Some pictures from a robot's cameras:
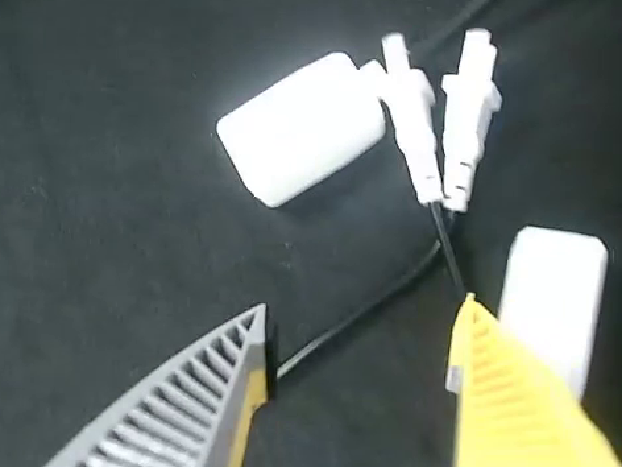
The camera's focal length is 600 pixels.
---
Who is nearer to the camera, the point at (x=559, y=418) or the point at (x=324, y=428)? the point at (x=559, y=418)
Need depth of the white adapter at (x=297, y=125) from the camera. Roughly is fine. about 0.19 meters
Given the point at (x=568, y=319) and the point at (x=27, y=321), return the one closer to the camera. the point at (x=568, y=319)
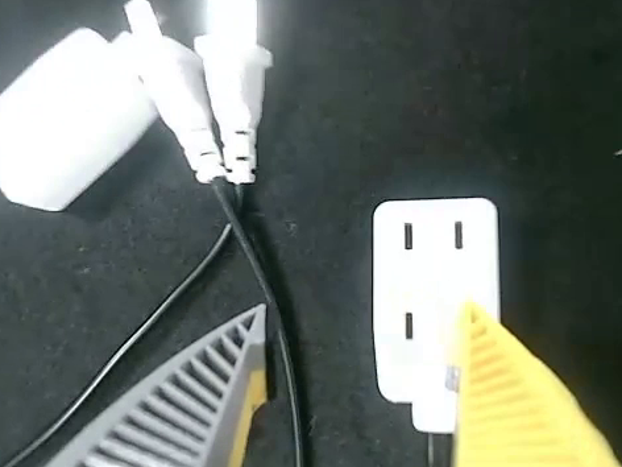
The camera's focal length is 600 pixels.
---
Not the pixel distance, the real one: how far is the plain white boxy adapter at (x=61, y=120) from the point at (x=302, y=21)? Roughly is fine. about 0.08 meters
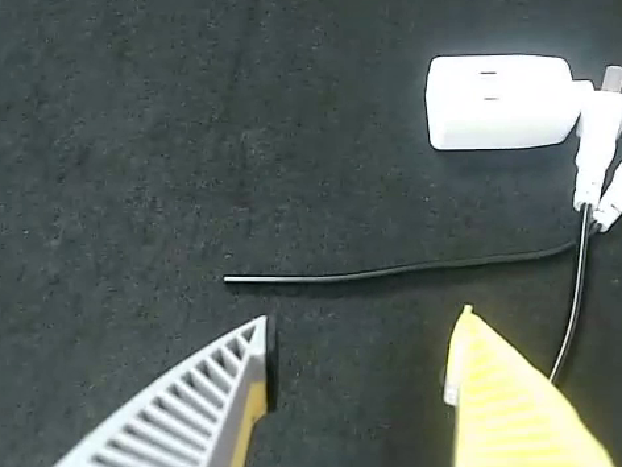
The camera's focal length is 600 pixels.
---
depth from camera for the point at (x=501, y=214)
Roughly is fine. about 0.21 meters
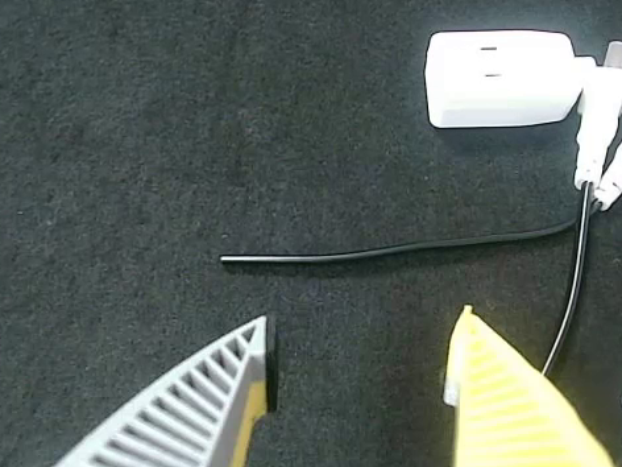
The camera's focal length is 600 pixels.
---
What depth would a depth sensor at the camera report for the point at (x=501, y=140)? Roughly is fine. about 0.21 meters
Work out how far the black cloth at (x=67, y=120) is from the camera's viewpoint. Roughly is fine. about 0.23 meters
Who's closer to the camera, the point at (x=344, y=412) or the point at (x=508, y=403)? the point at (x=508, y=403)
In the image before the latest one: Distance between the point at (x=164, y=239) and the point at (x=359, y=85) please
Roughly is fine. about 0.10 meters
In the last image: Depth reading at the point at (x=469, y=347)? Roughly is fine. about 0.12 meters
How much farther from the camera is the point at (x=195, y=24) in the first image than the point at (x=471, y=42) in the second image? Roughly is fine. 0.06 meters
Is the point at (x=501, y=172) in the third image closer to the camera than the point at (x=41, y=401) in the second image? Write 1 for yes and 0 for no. 0
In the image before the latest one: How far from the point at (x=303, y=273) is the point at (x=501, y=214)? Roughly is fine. about 0.07 meters
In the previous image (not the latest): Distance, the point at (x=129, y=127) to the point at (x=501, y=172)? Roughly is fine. about 0.14 meters
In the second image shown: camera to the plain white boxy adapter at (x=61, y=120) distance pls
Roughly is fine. about 0.17 meters
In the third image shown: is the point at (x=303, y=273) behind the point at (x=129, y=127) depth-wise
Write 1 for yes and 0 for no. 0
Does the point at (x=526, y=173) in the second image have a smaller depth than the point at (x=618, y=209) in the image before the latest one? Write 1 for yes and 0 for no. 1
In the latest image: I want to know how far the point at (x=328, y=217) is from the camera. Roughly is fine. about 0.21 meters
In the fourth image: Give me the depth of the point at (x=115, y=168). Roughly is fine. about 0.22 meters
